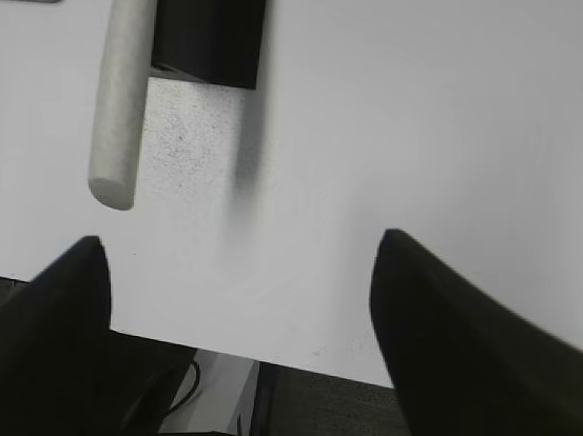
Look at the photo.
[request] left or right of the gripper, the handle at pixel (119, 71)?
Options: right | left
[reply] left
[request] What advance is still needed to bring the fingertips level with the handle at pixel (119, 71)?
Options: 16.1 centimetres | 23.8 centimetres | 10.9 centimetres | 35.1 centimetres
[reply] 10.9 centimetres
